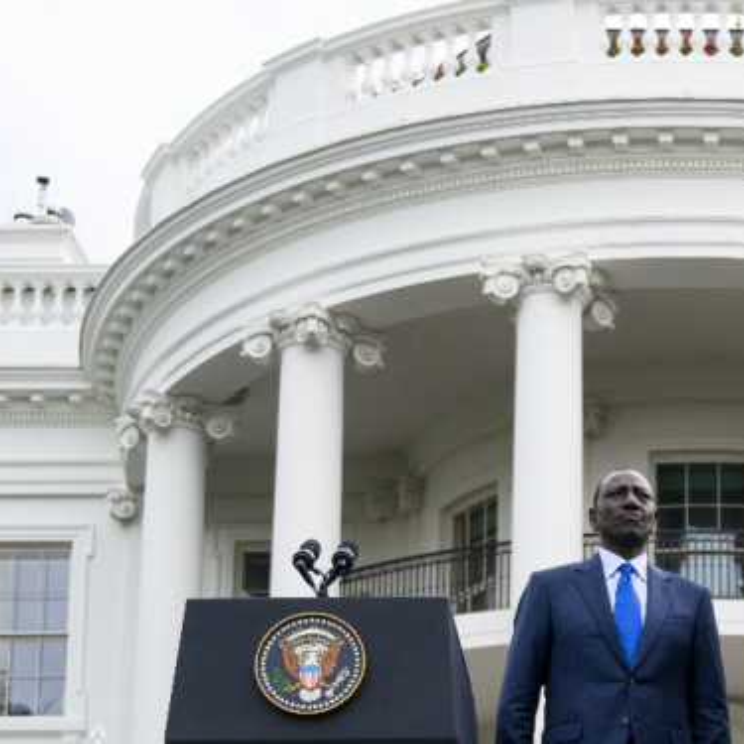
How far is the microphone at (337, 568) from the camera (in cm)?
930.5
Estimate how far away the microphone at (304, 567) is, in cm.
941.4
